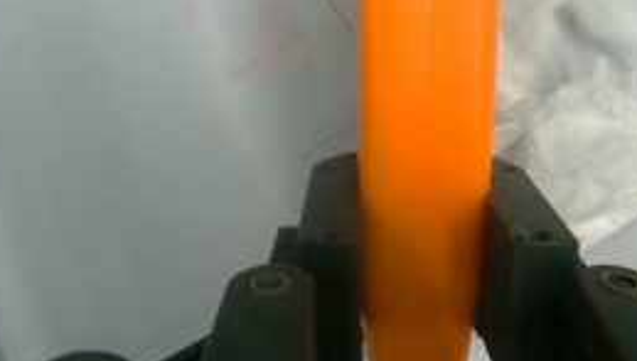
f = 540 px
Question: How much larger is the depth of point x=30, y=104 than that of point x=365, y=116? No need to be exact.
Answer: around 8 cm

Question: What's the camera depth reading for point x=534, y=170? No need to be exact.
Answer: around 16 cm

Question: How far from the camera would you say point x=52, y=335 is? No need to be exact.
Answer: around 17 cm

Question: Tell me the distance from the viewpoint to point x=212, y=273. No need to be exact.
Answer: around 16 cm

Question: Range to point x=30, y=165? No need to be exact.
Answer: around 17 cm

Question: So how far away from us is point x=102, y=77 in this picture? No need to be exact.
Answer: around 17 cm

